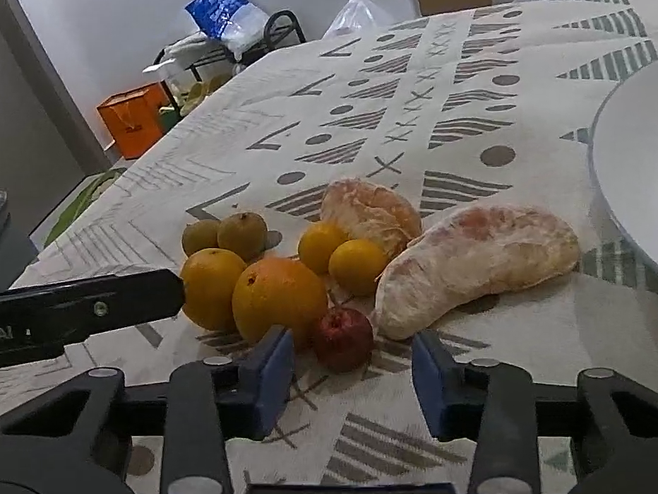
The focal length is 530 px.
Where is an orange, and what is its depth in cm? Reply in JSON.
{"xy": [279, 289], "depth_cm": 21.1}
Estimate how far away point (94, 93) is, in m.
2.582
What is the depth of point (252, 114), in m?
0.461
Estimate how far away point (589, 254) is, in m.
0.203
